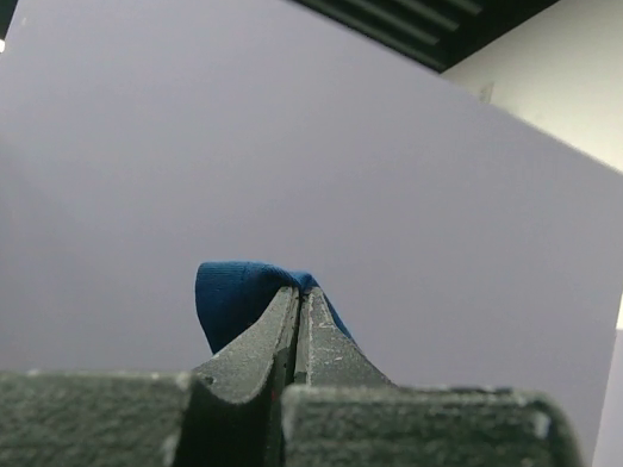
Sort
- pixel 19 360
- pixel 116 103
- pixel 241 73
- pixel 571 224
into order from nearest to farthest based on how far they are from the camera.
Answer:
pixel 19 360 → pixel 116 103 → pixel 241 73 → pixel 571 224

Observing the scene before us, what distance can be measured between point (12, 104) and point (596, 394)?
1162mm

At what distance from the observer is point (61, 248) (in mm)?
665

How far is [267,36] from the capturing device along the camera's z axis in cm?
77.9

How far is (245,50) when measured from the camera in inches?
30.17

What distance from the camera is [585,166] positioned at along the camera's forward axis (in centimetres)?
97.5

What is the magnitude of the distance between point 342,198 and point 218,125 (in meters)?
0.234

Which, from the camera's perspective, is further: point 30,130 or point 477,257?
point 477,257

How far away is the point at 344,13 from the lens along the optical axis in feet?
11.638

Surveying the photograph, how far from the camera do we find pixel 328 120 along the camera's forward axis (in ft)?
2.624

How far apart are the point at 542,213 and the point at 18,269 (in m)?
0.919

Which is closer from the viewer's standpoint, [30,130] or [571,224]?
[30,130]

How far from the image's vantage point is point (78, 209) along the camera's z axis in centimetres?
67.7

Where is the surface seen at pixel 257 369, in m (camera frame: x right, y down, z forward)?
(-0.009, 0.024, 0.081)

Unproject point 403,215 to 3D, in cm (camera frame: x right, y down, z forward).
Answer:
(16.3, -3.3, 82.7)

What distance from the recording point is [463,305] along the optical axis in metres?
0.846

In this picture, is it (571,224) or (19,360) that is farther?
(571,224)

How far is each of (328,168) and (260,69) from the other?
0.644 feet

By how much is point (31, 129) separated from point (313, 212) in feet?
1.413

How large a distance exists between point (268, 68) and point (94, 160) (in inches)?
12.19

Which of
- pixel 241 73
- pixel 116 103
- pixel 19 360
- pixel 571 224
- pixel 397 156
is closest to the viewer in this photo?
pixel 19 360

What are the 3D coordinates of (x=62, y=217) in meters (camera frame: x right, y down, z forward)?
(-0.355, -0.023, 0.670)

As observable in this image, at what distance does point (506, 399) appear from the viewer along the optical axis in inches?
1.27
